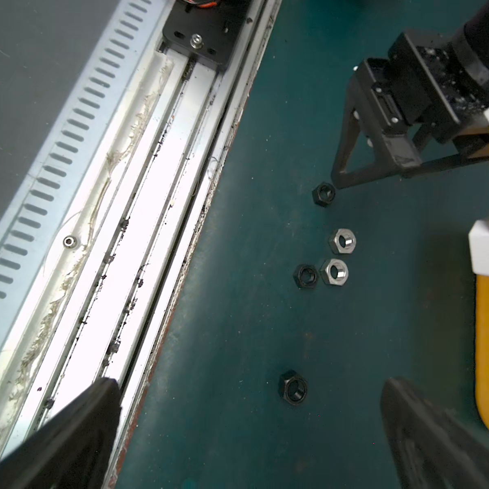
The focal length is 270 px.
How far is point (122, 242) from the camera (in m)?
0.241
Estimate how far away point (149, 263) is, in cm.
24.5
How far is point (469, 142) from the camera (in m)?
0.176
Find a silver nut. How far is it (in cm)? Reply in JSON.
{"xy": [342, 240], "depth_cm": 29.9}
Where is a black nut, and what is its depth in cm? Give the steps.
Location: (293, 386)
Endpoints: (280, 378), (305, 397)
Size in the image = sqrt((305 - 280)**2 + (397 - 378)**2) = 31 px
Actual size ~ 3.0 cm
Distance = focal length * actual size / size in the image = 270 * 3.0 / 31 = 26.1 cm
